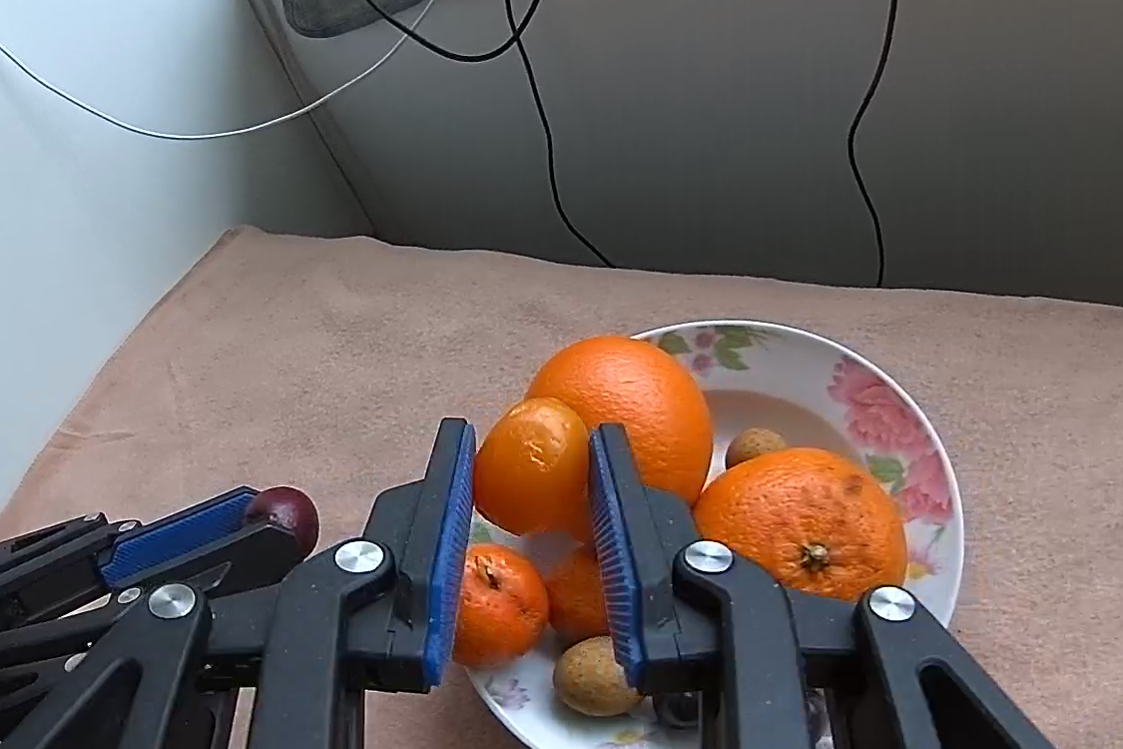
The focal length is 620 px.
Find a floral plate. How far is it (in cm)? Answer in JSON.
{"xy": [920, 442], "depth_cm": 17.5}
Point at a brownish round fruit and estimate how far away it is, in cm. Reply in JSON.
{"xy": [594, 674], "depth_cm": 15.2}
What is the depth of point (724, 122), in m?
0.381
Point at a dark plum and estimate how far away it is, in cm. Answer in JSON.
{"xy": [289, 512], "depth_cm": 15.5}
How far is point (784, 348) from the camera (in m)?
0.225
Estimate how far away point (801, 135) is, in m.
0.360
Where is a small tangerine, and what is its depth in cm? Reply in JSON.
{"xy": [531, 467], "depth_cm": 11.4}
